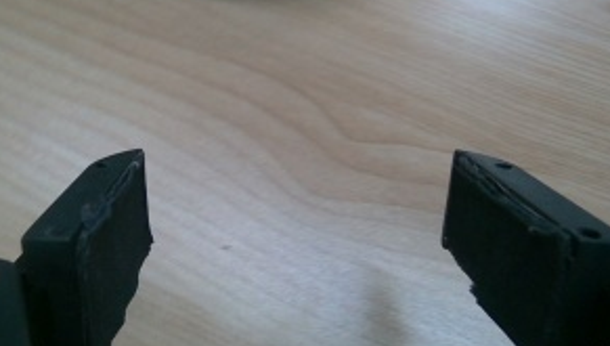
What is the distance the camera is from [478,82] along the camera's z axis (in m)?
0.18

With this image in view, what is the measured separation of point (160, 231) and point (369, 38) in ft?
0.36

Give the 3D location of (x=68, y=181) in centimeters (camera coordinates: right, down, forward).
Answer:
(-7.9, 0.3, 14.5)

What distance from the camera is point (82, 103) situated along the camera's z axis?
0.16 meters

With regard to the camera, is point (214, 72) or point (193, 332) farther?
point (214, 72)

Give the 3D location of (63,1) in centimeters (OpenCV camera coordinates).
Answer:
(-10.5, -7.5, 18.4)

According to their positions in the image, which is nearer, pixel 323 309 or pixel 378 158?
pixel 323 309

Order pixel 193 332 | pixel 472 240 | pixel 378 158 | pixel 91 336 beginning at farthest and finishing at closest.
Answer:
pixel 378 158 > pixel 193 332 > pixel 472 240 > pixel 91 336

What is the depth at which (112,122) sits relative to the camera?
0.16 meters

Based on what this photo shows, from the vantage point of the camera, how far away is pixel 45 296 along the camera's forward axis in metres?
0.06

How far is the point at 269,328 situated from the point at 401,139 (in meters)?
0.08

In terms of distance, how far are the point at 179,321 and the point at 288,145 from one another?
0.219 feet

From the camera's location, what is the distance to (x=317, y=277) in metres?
0.14

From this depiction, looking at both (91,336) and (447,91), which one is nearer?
(91,336)

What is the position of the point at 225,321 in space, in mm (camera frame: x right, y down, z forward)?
(-23, 42, 130)

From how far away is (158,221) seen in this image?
14.2cm

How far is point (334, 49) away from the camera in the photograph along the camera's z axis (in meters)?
0.18

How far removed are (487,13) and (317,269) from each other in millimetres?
131

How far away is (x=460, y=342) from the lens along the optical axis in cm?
13.3

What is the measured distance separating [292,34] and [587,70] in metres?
0.11

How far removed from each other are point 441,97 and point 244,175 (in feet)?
0.26

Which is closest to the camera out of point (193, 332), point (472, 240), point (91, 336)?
point (91, 336)

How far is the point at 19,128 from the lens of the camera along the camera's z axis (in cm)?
15.3
